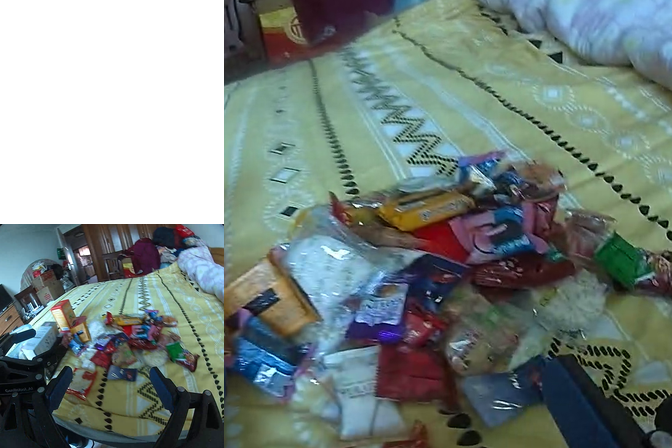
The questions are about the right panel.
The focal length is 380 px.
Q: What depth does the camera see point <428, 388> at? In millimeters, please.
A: Around 267 millimeters.
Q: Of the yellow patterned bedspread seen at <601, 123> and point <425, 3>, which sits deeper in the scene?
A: Point <425, 3>.
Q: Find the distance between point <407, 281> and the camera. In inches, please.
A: 12.8 inches or so.
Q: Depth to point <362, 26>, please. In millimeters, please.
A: Around 1433 millimeters.
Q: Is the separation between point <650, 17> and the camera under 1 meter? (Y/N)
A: Y
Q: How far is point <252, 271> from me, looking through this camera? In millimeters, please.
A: Looks like 286 millimeters.
